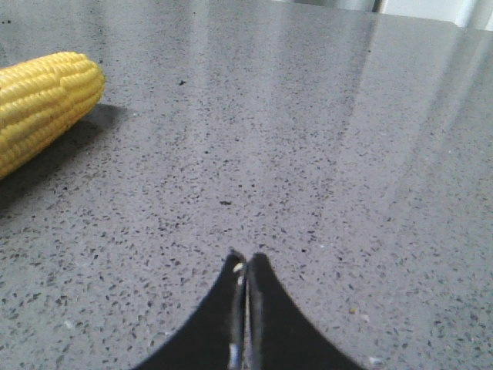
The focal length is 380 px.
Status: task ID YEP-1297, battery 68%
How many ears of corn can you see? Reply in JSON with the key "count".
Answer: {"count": 1}
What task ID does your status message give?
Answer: The task ID is YEP-1297.
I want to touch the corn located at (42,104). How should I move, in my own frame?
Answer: 4.2 in left, then 1.4 in up, then 4.1 in forward
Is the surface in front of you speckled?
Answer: Yes, it's speckled.
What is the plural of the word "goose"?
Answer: The plural of "goose" is "geese".
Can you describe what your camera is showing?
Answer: A yellow ear of corn lies at the left on a speckled grey surface, with the dark tips of a gripper at the bottom.
